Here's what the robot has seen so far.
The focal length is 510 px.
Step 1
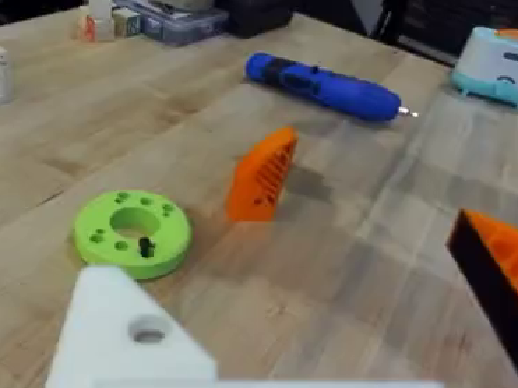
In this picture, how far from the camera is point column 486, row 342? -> Along the camera's viewing axis, point column 486, row 342 is 0.398 m out.
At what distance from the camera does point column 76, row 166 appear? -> The camera is separated from point column 76, row 166 by 0.455 m.
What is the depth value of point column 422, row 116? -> In camera coordinates, point column 422, row 116 has a depth of 0.726 m.
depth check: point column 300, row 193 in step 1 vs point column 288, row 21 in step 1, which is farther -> Of point column 300, row 193 in step 1 and point column 288, row 21 in step 1, the one farther from the camera is point column 288, row 21 in step 1.
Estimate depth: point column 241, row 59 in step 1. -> The range from the camera to point column 241, row 59 in step 1 is 0.754 m.
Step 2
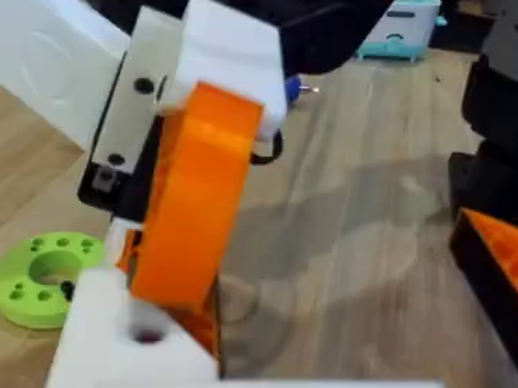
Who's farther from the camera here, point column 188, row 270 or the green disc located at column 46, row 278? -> Between point column 188, row 270 and the green disc located at column 46, row 278, the more distant from the lens is the green disc located at column 46, row 278.
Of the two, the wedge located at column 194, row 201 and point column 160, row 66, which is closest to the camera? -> Checking the wedge located at column 194, row 201 against point column 160, row 66, the one with less depth is the wedge located at column 194, row 201.
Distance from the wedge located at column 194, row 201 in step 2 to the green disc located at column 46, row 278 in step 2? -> The vector from the green disc located at column 46, row 278 in step 2 to the wedge located at column 194, row 201 in step 2 has a length of 0.308 m.
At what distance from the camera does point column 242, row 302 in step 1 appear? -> The z-distance from the camera to point column 242, row 302 in step 1 is 0.372 m.
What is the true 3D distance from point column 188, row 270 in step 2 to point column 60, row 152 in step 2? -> The straight-line distance between point column 188, row 270 in step 2 and point column 60, row 152 in step 2 is 0.461 m.
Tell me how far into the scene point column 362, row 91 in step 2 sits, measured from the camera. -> Looking through the camera, point column 362, row 91 in step 2 is about 0.740 m away.
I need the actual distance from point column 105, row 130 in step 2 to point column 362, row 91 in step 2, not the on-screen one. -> The segment joining point column 105, row 130 in step 2 and point column 362, row 91 in step 2 has a length of 0.576 m.
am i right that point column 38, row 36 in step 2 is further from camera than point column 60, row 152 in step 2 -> no
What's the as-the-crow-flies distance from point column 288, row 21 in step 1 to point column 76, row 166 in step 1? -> The 3D distance between point column 288, row 21 in step 1 and point column 76, row 166 in step 1 comes to 0.591 m.
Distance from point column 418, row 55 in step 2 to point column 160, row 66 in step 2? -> Point column 160, row 66 in step 2 and point column 418, row 55 in step 2 sit about 0.727 m from each other.
